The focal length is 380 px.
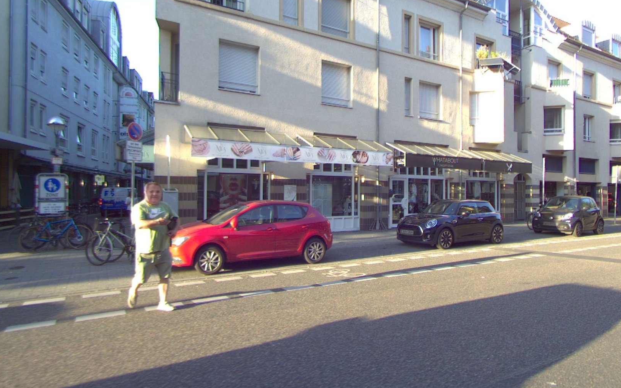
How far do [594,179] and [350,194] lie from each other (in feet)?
66.7

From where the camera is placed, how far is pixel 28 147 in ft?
69.4

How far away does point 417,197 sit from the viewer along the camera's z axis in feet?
59.2

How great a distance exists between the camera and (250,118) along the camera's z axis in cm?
1313

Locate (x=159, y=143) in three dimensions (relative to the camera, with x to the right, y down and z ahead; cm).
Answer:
(-466, -151, 1172)

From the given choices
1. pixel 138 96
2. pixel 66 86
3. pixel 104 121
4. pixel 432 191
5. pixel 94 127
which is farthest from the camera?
pixel 138 96

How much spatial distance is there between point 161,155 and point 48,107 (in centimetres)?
1692

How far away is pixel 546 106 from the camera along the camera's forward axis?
24106 mm

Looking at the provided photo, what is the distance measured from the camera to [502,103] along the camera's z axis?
2002 cm

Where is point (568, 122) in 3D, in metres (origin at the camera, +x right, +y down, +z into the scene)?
(14.99, -3.99, 21.54)

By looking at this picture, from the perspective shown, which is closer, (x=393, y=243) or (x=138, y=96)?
(x=393, y=243)

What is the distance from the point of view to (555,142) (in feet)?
71.4

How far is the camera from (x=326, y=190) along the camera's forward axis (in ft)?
49.5

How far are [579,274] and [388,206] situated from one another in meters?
9.84

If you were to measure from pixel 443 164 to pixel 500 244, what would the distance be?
5607 mm

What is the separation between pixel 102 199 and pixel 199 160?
51.5 ft

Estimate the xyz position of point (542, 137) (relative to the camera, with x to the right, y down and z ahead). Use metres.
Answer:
(13.68, -3.20, 21.89)

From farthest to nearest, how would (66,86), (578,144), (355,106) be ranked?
(66,86) → (578,144) → (355,106)

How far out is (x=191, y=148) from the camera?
10.9m

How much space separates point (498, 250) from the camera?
33.5 feet

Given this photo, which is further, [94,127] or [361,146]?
[94,127]

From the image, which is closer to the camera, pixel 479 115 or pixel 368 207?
pixel 368 207

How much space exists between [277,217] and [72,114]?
84.2 ft
